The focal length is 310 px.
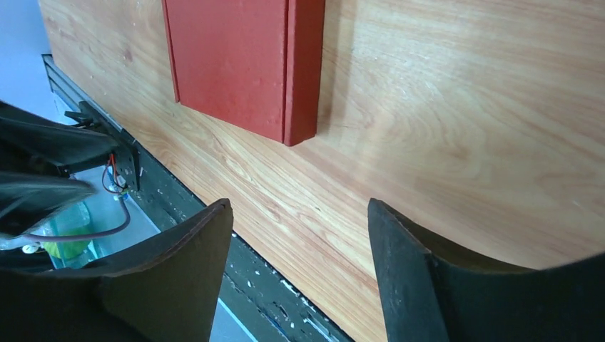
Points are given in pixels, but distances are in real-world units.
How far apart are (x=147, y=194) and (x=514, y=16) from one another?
1.465 ft

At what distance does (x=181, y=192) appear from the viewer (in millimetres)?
360

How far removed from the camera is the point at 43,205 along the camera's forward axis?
8.94 inches

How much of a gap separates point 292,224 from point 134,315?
7.08 inches

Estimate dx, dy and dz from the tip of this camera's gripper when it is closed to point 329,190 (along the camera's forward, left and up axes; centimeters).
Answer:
(5.3, -2.6, 0.4)

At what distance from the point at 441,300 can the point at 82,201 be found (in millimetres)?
923

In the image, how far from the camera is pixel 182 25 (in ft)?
0.690

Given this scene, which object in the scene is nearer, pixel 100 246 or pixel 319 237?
pixel 319 237

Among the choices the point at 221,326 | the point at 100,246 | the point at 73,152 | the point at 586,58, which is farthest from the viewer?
the point at 100,246

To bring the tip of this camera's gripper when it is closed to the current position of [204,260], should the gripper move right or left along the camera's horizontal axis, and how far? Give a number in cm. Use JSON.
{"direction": "left", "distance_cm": 2.7}

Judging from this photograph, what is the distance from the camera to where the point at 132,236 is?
0.566 meters

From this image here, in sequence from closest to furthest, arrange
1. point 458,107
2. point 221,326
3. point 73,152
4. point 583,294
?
point 583,294, point 458,107, point 73,152, point 221,326

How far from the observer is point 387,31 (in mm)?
144

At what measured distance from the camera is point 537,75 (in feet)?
0.370

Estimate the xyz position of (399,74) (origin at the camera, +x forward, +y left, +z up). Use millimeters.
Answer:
(147, -48, 46)

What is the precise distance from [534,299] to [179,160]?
0.343 m

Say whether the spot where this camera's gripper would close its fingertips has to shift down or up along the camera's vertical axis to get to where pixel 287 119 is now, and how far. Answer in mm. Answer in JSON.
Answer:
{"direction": "up", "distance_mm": 46}

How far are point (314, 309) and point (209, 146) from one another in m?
0.172

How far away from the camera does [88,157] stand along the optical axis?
26.5 cm

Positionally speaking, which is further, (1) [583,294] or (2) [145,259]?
(2) [145,259]

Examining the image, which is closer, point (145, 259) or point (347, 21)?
point (145, 259)

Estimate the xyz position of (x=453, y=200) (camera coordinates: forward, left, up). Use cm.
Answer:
(14.9, -7.5, -1.5)

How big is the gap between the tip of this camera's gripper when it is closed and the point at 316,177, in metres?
0.061

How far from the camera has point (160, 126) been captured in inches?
13.61

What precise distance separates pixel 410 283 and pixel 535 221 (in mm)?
79

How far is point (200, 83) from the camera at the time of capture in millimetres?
217

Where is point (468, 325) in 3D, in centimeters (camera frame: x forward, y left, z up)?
(6.1, -3.4, -3.1)
